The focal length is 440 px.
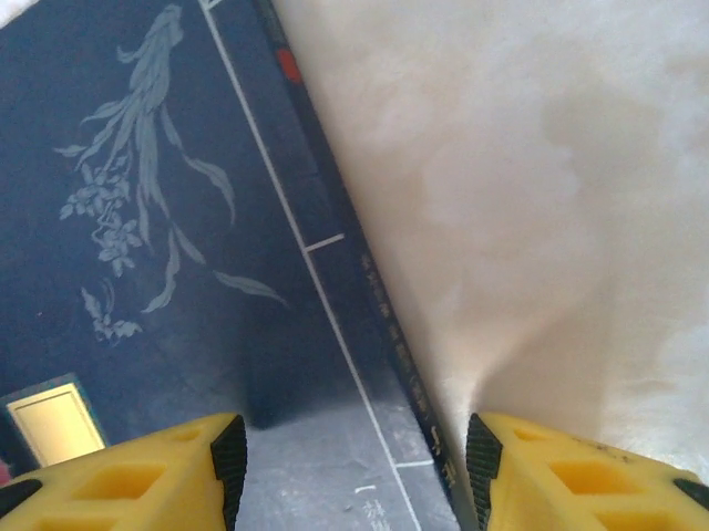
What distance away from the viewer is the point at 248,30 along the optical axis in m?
0.085

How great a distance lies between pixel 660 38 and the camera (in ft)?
0.232

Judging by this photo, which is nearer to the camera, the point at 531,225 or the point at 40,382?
the point at 531,225

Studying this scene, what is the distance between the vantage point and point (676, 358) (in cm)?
8.1

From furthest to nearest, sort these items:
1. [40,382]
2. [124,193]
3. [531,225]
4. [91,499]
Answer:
[40,382] > [124,193] > [531,225] > [91,499]

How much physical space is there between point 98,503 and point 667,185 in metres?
0.102

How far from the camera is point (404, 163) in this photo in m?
0.088

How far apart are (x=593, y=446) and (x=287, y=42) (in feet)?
0.312

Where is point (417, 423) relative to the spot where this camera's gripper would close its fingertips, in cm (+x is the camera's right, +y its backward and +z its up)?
(1.3, -0.2, 0.2)

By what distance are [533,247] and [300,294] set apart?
4.9 centimetres

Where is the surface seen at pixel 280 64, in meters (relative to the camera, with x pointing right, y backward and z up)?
(-0.015, -0.086, 0.041)

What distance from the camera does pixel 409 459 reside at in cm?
9.8

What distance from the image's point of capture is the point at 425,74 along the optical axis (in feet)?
0.272

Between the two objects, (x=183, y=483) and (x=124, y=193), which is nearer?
(x=183, y=483)

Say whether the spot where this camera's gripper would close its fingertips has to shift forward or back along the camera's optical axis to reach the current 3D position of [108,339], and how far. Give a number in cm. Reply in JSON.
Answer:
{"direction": "forward", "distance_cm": 2.2}

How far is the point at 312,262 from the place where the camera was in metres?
0.093

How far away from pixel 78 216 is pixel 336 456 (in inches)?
3.45

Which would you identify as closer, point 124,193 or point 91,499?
point 91,499

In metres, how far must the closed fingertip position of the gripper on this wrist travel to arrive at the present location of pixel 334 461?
0.016

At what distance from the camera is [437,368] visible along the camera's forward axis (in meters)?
0.096

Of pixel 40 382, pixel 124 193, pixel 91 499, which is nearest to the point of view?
pixel 91 499

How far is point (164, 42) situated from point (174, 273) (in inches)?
2.00

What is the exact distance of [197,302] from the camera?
0.104m

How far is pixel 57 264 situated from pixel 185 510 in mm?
82

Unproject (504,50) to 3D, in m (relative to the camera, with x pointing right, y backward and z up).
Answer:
(0.027, -0.078, 0.040)

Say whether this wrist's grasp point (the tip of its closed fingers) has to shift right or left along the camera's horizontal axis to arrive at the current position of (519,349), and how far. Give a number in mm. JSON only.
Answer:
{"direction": "right", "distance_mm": 33}

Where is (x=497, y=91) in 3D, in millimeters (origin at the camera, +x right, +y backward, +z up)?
(26, -80, 33)
